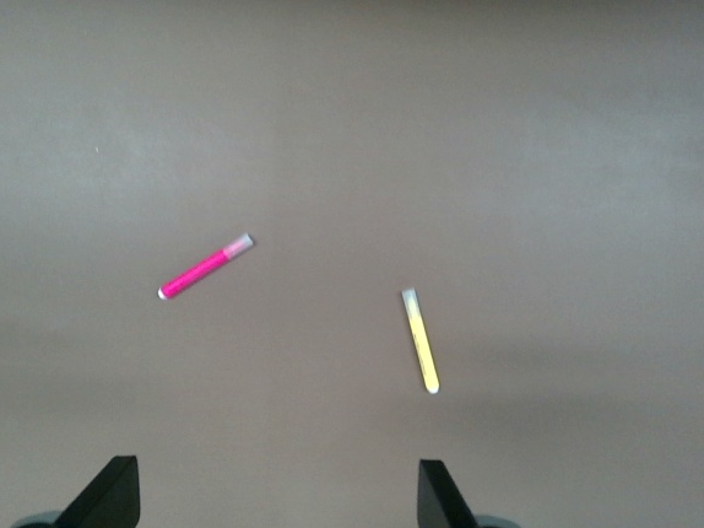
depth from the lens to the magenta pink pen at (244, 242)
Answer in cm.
Around 58 centimetres.
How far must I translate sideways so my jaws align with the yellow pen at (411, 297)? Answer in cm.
Right by 13 centimetres.
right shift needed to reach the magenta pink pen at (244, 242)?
No.
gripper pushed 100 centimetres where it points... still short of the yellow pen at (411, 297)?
No.
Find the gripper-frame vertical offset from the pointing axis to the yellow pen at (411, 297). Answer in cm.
Up by 1 centimetre.
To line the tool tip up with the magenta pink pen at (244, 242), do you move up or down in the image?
Up.
